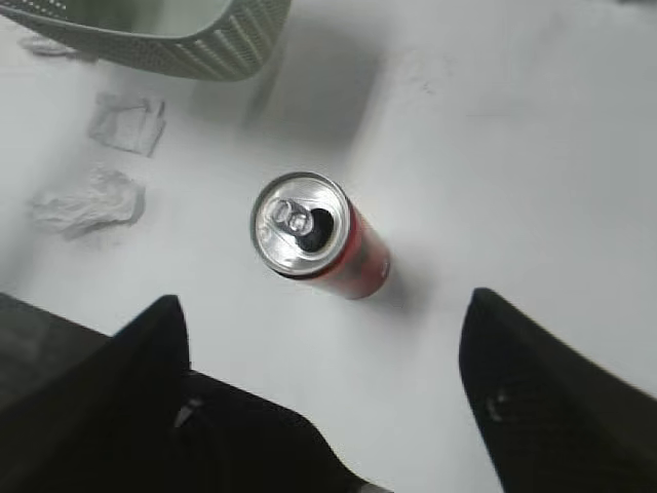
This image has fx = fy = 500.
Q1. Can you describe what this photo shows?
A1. An opened drink can stands on a white surface, seen from above, with part of a pale green perforated basket at the top. Some crumpled white pieces that look like tissue or paper lie on the left. Dark, blurry gripper parts fill the bottom corners.

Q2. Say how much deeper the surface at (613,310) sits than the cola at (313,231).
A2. 9.6cm.

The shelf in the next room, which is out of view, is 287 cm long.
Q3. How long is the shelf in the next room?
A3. The shelf in the next room is 287 cm long.

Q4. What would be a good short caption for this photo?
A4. Opened can on a white table

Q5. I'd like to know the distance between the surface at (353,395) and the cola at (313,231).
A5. 17.2cm.

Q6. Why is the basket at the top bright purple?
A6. It isn't purple; it's pale green.

